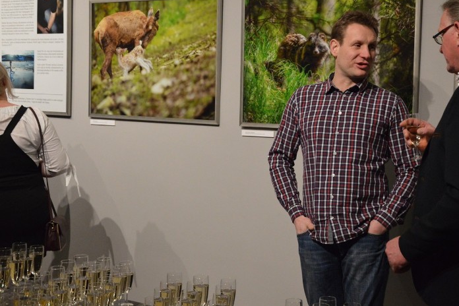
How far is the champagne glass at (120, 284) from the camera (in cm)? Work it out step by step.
Edge pixels: (120, 263), (120, 305)
Actual size: about 14.3 cm
Size in pixels = 305 - 263 = 42 px
Focal length: about 550 px
Distance from the camera = focal length * actual size / size in pixels = 550 * 14.3 / 42 = 187.3 cm
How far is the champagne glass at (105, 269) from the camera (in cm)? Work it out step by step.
Edge pixels: (103, 255), (107, 281)
Actual size: about 9.6 cm
Size in pixels = sqrt((107 - 103)^2 + (281 - 255)^2) = 26 px
Distance from the camera = focal length * actual size / size in pixels = 550 * 9.6 / 26 = 203.1 cm
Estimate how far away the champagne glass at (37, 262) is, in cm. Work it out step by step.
Edge pixels: (32, 246), (33, 278)
Actual size: about 13.2 cm
Size in pixels = sqrt((33 - 32)^2 + (278 - 246)^2) = 32 px
Distance from the camera = focal length * actual size / size in pixels = 550 * 13.2 / 32 = 226.9 cm
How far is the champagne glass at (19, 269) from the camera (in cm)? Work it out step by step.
Edge pixels: (17, 251), (16, 284)
Actual size: about 12.6 cm
Size in pixels = sqrt((17 - 16)^2 + (284 - 251)^2) = 33 px
Distance from the camera = focal length * actual size / size in pixels = 550 * 12.6 / 33 = 210.0 cm
